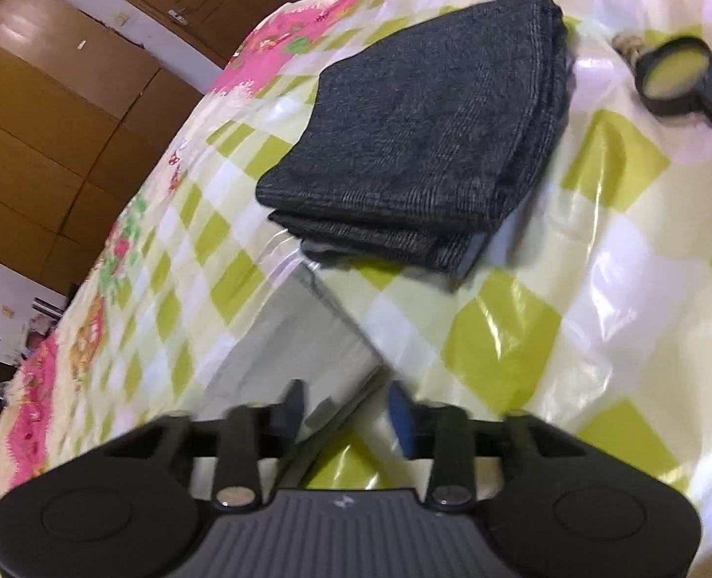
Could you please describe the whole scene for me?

A dark, neatly folded piece of fabric and a grey folded cloth lie on a shiny table covering with green and white checks and pink floral patches. A black gripper spans the bottom of the view, and a round black-rimmed object sits near the upper right edge. Brown panels resembling cardboard or cabinets are visible in the upper left.

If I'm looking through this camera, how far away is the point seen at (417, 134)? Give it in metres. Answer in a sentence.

The distance between the lens and the point seen at (417, 134) is 0.209 m.

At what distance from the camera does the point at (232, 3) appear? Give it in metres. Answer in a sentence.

The camera's distance to the point at (232, 3) comes out to 2.013 m.

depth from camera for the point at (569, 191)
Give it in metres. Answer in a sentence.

Measured from the camera, the point at (569, 191) is 0.164 m away.

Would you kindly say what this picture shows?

It shows a robot gripper's view of folded fabric items on a glossy, checked and floral table covering.

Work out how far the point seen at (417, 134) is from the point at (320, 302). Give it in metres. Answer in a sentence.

The vector from the point seen at (417, 134) to the point at (320, 302) has a length of 0.119 m.

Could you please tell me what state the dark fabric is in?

The dark fabric is folded into a compact stack.

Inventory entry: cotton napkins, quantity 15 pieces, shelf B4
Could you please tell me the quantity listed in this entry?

15 pieces

